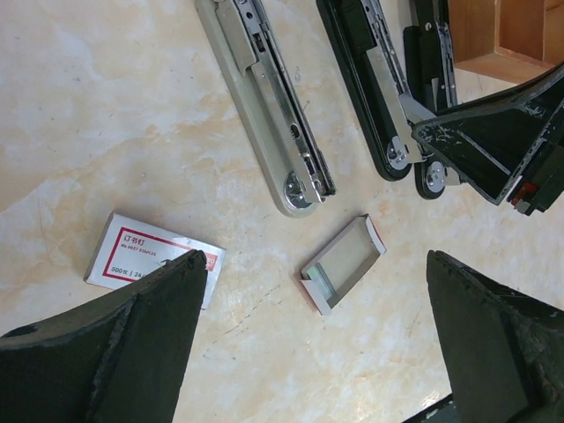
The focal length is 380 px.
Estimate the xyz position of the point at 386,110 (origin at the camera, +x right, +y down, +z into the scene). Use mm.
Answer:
(83, -79, 293)

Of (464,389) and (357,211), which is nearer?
(464,389)

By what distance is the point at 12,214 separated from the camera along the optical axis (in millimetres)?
195

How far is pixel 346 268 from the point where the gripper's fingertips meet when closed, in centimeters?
15.9

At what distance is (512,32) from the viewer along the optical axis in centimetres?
37.6

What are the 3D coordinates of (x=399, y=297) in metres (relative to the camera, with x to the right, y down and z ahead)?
(0.108, 0.078, 0.338)

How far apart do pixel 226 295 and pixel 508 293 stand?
7.41 inches

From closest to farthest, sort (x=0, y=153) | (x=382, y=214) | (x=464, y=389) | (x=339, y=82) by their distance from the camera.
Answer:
(x=464, y=389), (x=0, y=153), (x=339, y=82), (x=382, y=214)

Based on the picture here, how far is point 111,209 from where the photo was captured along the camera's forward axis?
0.710ft

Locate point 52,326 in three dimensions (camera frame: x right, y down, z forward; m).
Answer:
(-0.047, 0.024, 0.082)

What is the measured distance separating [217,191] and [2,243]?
0.111 m

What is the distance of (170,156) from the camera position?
23.0 centimetres

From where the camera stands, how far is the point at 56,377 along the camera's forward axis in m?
0.066

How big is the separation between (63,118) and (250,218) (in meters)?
0.118

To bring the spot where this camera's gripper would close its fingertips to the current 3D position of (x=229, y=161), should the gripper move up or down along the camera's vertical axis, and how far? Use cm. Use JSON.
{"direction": "up", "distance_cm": 5.1}

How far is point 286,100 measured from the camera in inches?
9.24

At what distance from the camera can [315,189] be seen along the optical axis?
0.791 ft

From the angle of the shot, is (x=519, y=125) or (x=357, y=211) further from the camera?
(x=357, y=211)

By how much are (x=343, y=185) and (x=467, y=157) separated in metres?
0.095

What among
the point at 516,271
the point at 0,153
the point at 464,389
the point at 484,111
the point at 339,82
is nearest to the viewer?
the point at 464,389

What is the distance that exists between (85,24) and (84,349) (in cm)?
19.0

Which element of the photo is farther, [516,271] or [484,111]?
[516,271]

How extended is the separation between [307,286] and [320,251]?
0.097 ft

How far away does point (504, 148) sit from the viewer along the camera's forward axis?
0.218 metres

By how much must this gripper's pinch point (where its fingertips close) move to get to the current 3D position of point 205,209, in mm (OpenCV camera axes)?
(-60, -21, 94)

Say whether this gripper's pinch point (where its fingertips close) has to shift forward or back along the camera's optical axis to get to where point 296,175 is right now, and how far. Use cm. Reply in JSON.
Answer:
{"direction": "forward", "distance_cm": 10.0}

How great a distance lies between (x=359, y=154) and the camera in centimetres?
30.3
